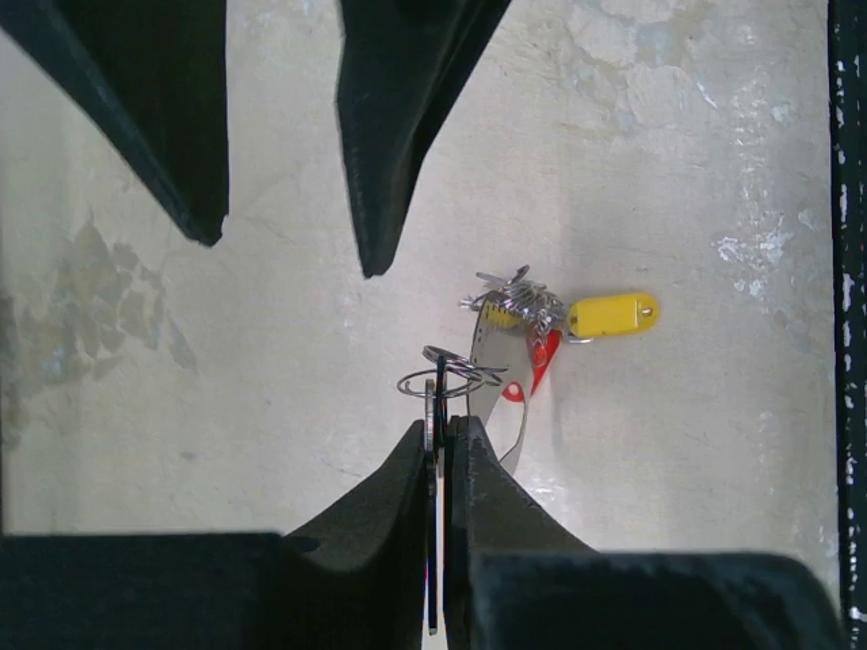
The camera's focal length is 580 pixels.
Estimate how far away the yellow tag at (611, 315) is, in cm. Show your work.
True size: about 4.9 cm
Edges: (567, 322), (658, 309)
Size in pixels = sqrt((658 - 567)^2 + (322 - 309)^2) = 92 px
Distance = focal length * true size / size in pixels = 580 * 4.9 / 92 = 30.9 cm
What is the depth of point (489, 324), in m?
0.31
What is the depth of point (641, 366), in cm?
31.5
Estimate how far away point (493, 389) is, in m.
0.32
